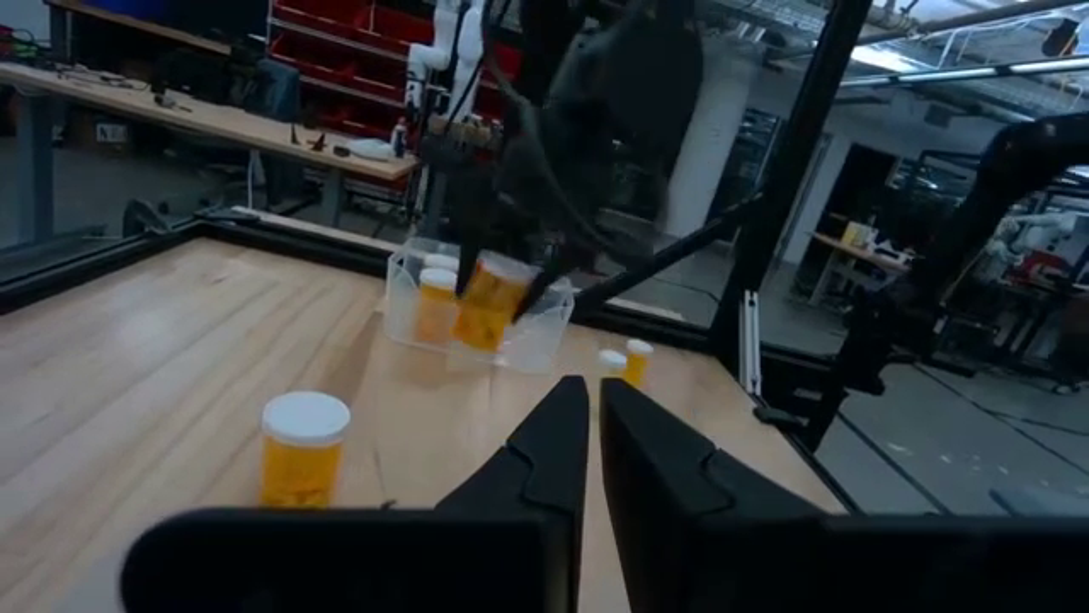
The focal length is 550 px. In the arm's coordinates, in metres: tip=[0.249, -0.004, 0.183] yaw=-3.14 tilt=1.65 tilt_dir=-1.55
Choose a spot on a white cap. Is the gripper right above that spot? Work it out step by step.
White cap: at (303, 418)
Spot straight below the gripper: below the image
Gap right in the image ~ -0.115 m
Gap up in the image ~ 0.166 m
Image right, in the arm's axes = (cos(yaw), sin(yaw)) = (cos(-3.14), sin(-3.14)) = (-1.000, -0.002)
Image up, in the arm's axes = (-sin(yaw), cos(yaw)) = (0.002, -1.000)
Move = gap right * image right + gap up * image up = -0.115 * (-1.000, -0.002) + 0.166 * (0.002, -1.000) = (0.115, -0.166) m
Target = tip + move = (0.249, -0.004) + (0.115, -0.166) = (0.364, -0.170) m
Distance to move = sqrt(0.115**2 + (-0.166)**2) = 0.202 m
Lined up (within 0.02 m)? 0.202 >= 0.02, so no
